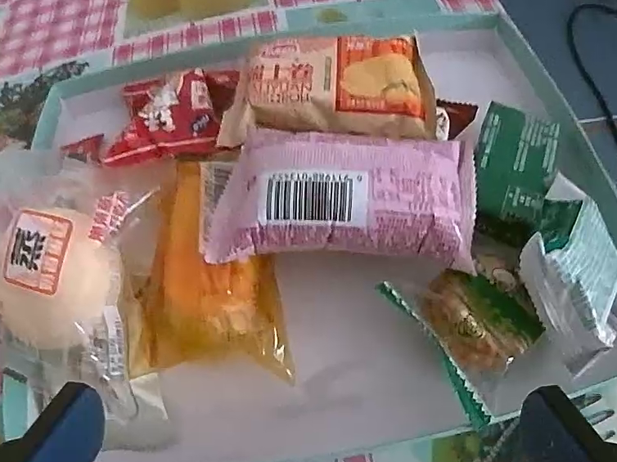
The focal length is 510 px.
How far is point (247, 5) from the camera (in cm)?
34.7
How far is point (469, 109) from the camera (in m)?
0.254
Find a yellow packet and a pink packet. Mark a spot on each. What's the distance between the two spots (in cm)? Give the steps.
Yellow packet: pixel (205, 311), depth ~ 18.7 cm
Pink packet: pixel (300, 189), depth ~ 18.6 cm
Gap in the image plane ~ 5.8 cm
Depth gap = 18.7 - 18.6 = 0.1 cm
Straight-line distance = sqrt(gap in the image plane**2 + depth gap**2) = sqrt(5.8**2 + 0.1**2) = 5.8 cm
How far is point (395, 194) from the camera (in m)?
0.185
